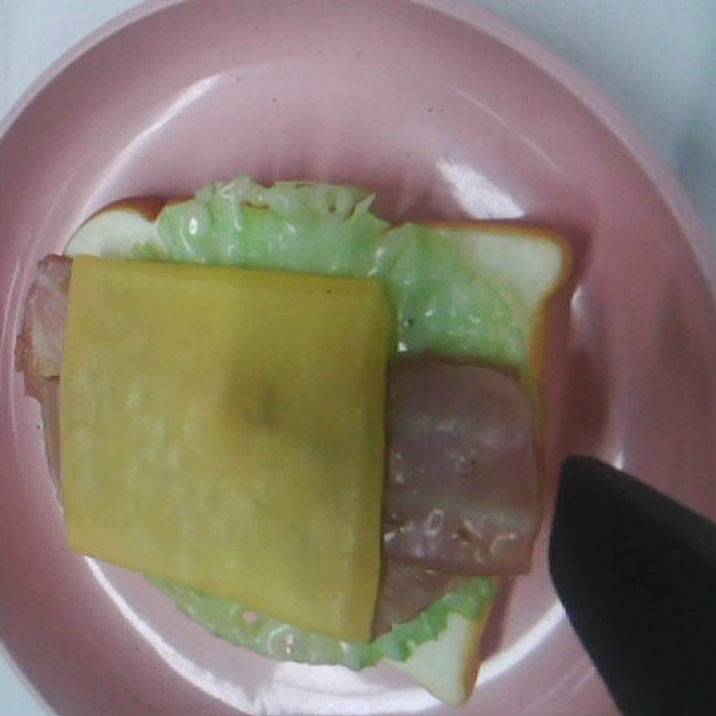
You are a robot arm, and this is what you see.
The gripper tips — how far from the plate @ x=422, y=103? 10.6 centimeters.
